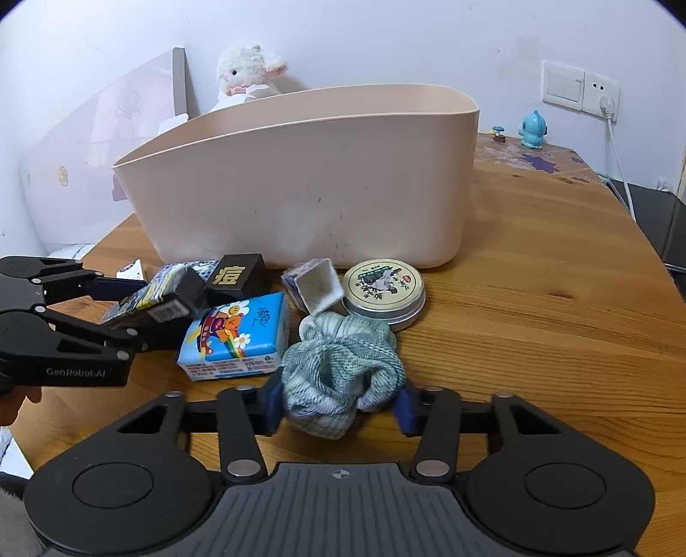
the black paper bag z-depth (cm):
No black paper bag in view.
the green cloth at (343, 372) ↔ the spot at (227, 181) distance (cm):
14.7
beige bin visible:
Yes.
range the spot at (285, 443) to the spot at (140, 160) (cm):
21.5
